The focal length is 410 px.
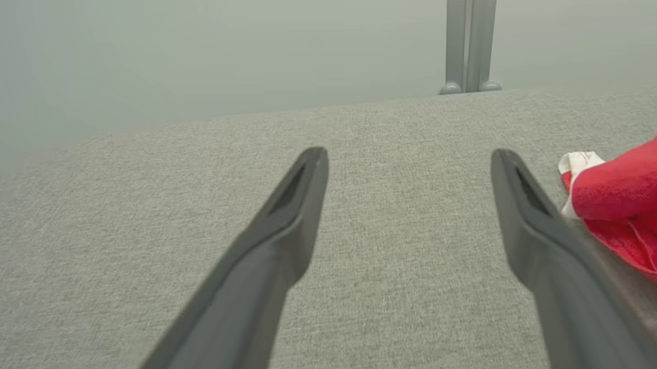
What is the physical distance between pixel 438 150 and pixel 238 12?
0.456 metres

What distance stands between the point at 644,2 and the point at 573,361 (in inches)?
29.75

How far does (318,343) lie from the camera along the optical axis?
0.631ft

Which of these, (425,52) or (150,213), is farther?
(425,52)

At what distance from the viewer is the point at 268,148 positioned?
33.0cm

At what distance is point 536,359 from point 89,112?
2.507ft

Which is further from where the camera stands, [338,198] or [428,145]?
[428,145]

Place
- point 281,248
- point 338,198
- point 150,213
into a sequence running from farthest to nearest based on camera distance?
point 150,213, point 338,198, point 281,248

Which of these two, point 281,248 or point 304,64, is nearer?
point 281,248

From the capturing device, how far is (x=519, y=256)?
0.275 ft

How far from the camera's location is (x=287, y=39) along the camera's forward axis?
640 mm

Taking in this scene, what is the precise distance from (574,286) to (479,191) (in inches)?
7.49

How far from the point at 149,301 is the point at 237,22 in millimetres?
506

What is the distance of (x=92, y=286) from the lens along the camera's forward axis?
244mm

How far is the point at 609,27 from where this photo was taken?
0.586m

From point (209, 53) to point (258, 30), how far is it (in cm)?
8.9

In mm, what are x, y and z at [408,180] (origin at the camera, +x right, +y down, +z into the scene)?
(53, -3, 269)

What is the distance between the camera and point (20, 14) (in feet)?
2.070

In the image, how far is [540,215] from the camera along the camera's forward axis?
8.0 cm

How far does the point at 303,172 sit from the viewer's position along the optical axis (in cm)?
9.6

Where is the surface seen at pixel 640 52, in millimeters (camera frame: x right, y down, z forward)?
(541, -227, 610)

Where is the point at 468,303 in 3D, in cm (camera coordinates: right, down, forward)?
(6.7, 5.7, 19.2)

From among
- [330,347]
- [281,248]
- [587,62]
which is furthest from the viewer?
[587,62]
